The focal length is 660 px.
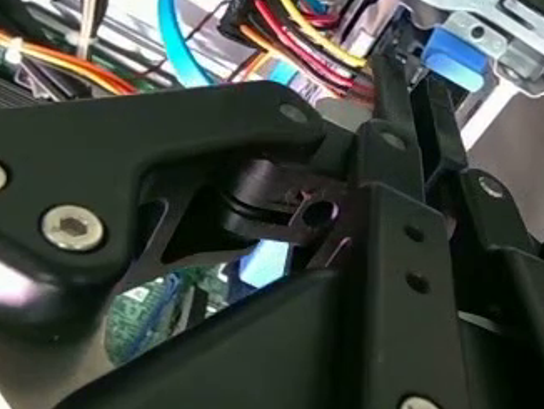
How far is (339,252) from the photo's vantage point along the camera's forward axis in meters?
0.095

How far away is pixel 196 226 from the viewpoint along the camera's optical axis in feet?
0.362

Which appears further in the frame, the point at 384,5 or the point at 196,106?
the point at 384,5

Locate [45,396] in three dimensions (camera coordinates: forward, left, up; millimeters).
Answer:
(70, 22, -19)

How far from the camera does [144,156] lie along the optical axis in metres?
0.088

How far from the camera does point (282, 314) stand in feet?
0.261

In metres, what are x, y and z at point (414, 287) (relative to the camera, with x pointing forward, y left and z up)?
(0.085, -0.018, -0.011)

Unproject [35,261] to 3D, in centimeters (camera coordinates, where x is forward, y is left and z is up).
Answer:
(6.9, 2.3, -0.5)

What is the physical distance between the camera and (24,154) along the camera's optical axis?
80 millimetres

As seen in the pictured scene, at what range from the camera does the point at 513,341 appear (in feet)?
0.298

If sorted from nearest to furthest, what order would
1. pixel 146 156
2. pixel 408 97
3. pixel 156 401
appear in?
pixel 156 401
pixel 146 156
pixel 408 97

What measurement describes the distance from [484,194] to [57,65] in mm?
174

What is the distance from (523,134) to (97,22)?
184mm

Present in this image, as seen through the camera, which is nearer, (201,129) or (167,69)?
(201,129)

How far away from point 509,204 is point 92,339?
8.1 centimetres

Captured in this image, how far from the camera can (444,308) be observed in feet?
0.265

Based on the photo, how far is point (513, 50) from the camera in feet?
0.521

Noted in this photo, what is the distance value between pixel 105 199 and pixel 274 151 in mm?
35

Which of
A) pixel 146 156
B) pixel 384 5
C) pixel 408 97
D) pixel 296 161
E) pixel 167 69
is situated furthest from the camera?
pixel 167 69

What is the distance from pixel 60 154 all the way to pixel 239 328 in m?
0.030

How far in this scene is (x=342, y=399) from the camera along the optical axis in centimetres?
7.0

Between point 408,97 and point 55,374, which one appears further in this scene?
point 408,97
